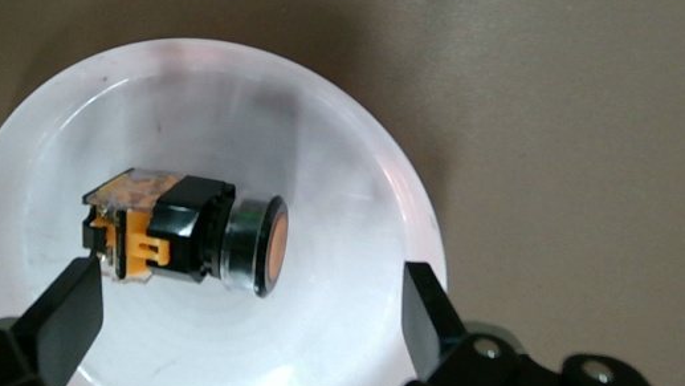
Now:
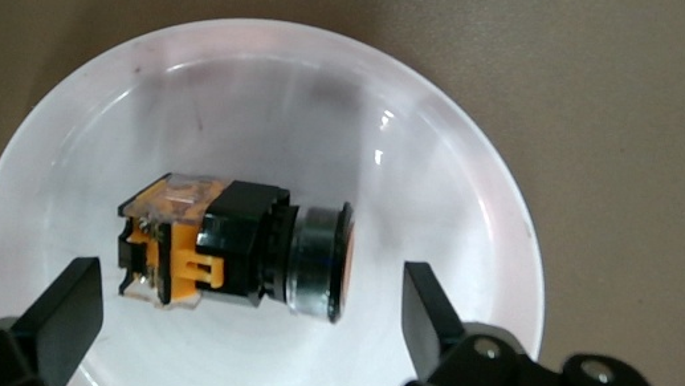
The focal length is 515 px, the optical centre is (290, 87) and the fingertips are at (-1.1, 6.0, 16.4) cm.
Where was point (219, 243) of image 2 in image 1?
[165, 228]
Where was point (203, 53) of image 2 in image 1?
[161, 66]
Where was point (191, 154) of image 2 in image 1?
[151, 152]
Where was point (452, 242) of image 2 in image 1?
[372, 231]
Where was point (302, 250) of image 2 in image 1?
[234, 234]
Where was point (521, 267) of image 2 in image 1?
[430, 254]
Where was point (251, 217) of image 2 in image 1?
[194, 206]
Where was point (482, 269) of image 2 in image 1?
[399, 255]
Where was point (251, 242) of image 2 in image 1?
[191, 227]
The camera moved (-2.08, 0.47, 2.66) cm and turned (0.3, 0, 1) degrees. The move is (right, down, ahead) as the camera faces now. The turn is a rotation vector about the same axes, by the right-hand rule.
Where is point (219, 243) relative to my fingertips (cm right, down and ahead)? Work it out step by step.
Same point in image 1: (165, 228)
Lens distortion: small
Corrected for the turn = (165, 228) rotated by (-0.3, 0, -1) degrees = (167, 233)
Parallax in x = 167 - 219 = -52 px
Pixels from centre = 167 - 290 = -123 px
Depth = (focal length × move right - pixels from centre × move ahead) / parallax = (515 × (-2.08) - (-123) × 2.66) / (-52) = (-1071.2 - (-327.18)) / (-52) = -744.02 / (-52) = 14.3 cm
Right of the camera = (x - centre x) × depth / focal length = (219 - 290) × 14.3 / 515 = -2.0 cm
Down from the camera = (y - centre y) × depth / focal length = (243 - 87) × 14.3 / 515 = 4.3 cm
From the fingertips = (right, down, depth) - fingertips = (-2.0, 4.3, 14.3) - (-1.1, 6.0, 16.4) = (-0.9, -1.7, -2.1) cm
Between the fingers? no
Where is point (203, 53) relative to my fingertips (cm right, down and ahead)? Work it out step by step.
Same point in image 1: (161, 66)
Lens distortion: small
Corrected for the turn = (161, 66) rotated by (-0.3, 0, -1) degrees = (161, 71)
Parallax in x = 161 - 203 = -42 px
Pixels from centre = 161 - 290 = -129 px
Depth = (focal length × move right - pixels from centre × move ahead) / parallax = (515 × (-2.08) - (-129) × 2.66) / (-42) = (-1071.2 - (-343.14)) / (-42) = -728.06 / (-42) = 17.3 cm
Right of the camera = (x - centre x) × depth / focal length = (203 - 290) × 17.3 / 515 = -2.9 cm
Down from the camera = (y - centre y) × depth / focal length = (53 - 87) × 17.3 / 515 = -1.1 cm
From the fingertips = (right, down, depth) - fingertips = (-2.9, -1.1, 17.3) - (-1.1, 6.0, 16.4) = (-1.8, -7.1, 0.9) cm
Between the fingers? no
